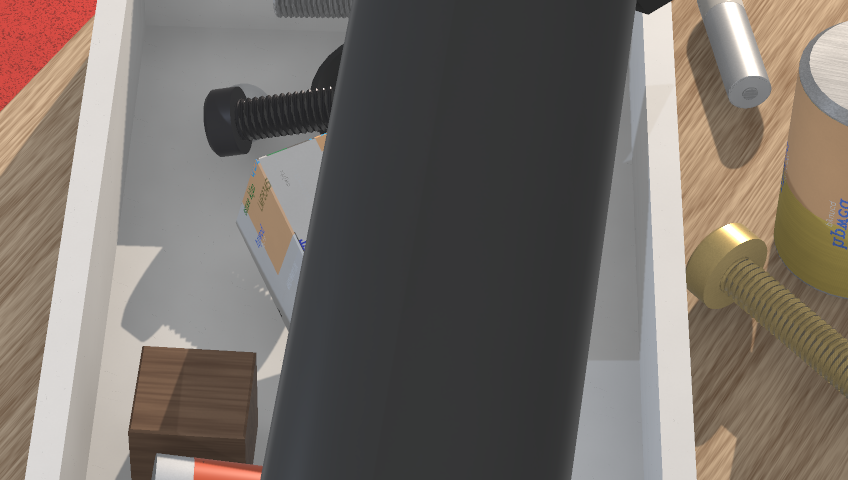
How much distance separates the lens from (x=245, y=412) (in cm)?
121.2

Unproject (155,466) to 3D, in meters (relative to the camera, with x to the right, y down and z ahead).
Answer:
(-0.107, 0.091, 1.194)

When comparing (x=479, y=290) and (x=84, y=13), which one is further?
(x=84, y=13)

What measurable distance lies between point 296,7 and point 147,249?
13.5cm

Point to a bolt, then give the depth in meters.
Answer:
(262, 117), 1.343 meters

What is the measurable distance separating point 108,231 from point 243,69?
0.503 ft

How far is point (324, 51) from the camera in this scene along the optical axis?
143.7 cm

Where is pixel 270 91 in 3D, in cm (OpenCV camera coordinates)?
(-7.3, -7.0, 141.6)

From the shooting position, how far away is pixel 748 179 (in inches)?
54.59

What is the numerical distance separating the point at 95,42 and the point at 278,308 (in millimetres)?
150

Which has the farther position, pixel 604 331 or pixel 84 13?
pixel 84 13

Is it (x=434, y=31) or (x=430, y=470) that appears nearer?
(x=430, y=470)

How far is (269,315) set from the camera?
1315 mm

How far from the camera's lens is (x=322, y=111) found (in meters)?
1.33

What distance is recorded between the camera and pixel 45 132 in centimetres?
139.7

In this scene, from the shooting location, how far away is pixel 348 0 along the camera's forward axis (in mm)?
1375

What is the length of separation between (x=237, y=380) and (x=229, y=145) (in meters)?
0.16

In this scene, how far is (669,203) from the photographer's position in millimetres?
1267
